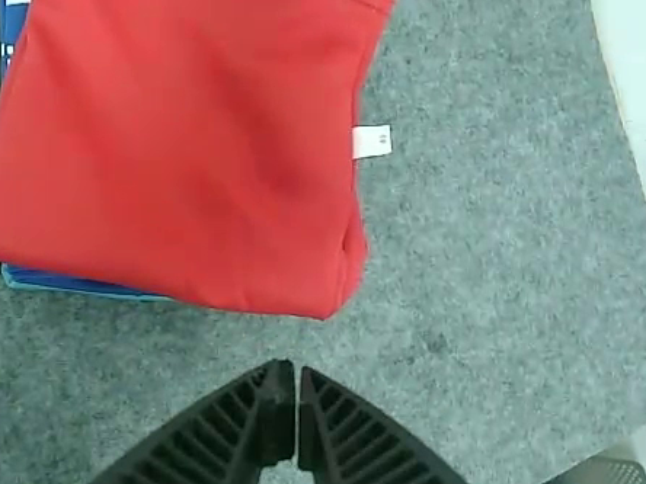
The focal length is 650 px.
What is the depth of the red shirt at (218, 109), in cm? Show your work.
Real size ≈ 13.5 cm
Opposite edges: (2, 84), (354, 126)
Apparent size = √((354 − 2)² + (126 − 84)²) = 354 px
Distance from the camera = focal length × real size ÷ apparent size = 650 × 13.5 ÷ 354 = 24.8 cm
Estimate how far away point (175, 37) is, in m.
0.26
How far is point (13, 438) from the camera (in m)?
0.28
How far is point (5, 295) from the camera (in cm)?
28.2
